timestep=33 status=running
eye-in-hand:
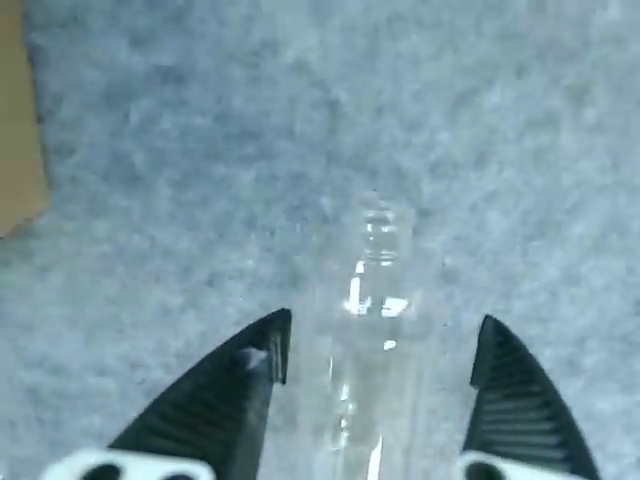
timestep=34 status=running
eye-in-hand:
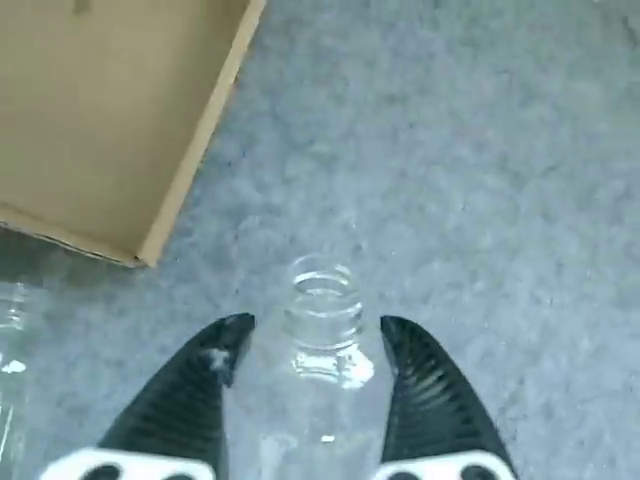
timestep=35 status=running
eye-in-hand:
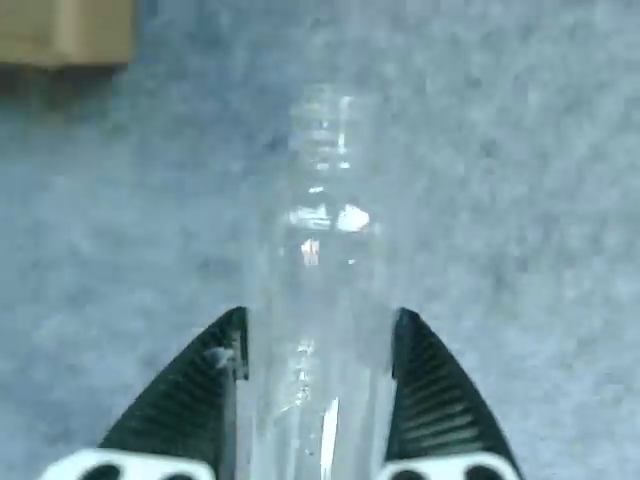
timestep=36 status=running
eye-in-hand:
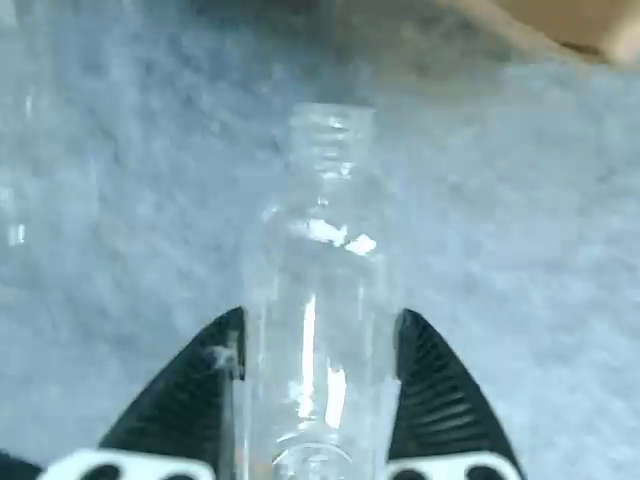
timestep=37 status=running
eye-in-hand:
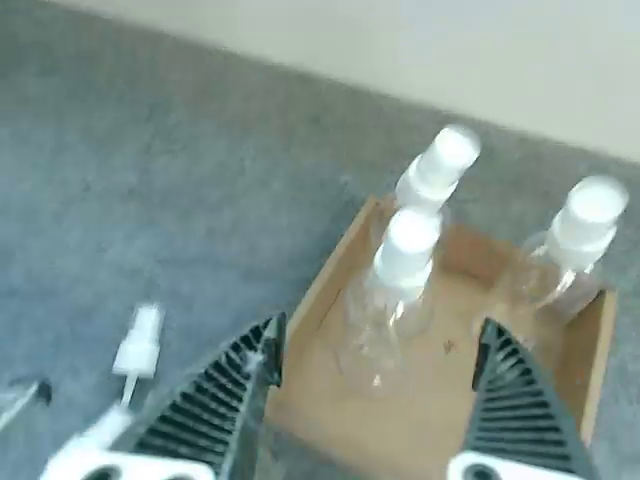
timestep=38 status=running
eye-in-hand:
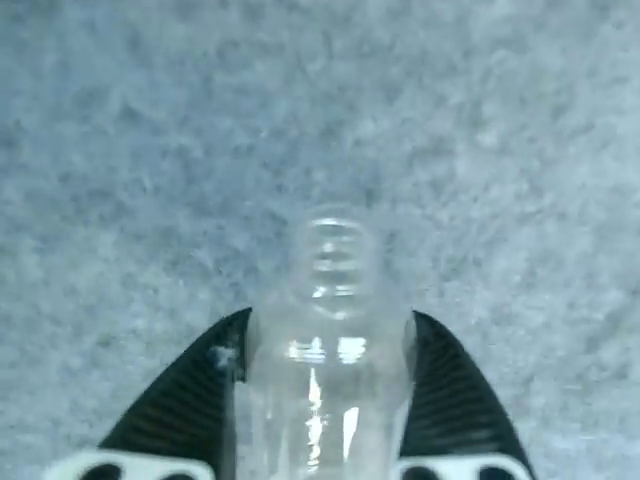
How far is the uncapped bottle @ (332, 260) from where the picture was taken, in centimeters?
11.7cm from the camera.
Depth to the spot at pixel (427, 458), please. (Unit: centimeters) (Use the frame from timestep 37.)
Roughly 24.5cm.
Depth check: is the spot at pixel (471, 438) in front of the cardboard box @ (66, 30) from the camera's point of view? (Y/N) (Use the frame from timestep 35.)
Y.
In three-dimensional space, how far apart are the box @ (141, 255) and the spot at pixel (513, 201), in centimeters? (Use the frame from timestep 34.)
They're about 20.5cm apart.
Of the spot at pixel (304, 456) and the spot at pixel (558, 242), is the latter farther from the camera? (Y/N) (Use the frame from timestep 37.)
N.
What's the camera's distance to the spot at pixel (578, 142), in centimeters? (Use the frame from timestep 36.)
The depth is 14.4cm.
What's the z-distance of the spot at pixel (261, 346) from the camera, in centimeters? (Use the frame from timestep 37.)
Estimated at 10.7cm.
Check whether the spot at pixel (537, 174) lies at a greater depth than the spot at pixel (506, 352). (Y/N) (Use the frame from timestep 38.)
N.
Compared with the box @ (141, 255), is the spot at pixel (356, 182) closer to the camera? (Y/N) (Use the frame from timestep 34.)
N.
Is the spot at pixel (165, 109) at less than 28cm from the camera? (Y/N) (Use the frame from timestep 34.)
Y.
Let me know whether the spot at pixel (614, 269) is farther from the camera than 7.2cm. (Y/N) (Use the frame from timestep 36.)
Y.
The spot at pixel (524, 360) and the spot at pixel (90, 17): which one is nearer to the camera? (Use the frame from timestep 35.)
Pretty sure it's the spot at pixel (90, 17).
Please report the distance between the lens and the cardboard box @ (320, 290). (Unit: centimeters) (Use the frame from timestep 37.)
25.8cm or so.
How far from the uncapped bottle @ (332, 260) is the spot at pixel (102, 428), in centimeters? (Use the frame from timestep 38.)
It comes to 11.3cm.
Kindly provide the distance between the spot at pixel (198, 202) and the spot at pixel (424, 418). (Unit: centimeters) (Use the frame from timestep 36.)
I get 10.5cm.
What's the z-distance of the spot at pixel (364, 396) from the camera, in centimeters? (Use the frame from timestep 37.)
26.2cm, roughly.
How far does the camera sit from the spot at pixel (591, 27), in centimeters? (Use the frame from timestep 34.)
I'd say 29.6cm.
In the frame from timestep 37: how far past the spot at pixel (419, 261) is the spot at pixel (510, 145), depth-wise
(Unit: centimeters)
Depth difference is 22.3cm.
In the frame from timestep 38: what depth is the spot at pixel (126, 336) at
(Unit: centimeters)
Roughly 14.1cm.
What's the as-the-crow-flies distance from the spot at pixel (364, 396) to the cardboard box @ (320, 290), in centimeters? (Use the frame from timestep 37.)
I'd say 6.7cm.
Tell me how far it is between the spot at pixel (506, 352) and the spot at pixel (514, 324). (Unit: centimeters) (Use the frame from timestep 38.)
Approximately 1.0cm.
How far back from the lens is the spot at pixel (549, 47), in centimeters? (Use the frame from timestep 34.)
Estimated at 28.3cm.
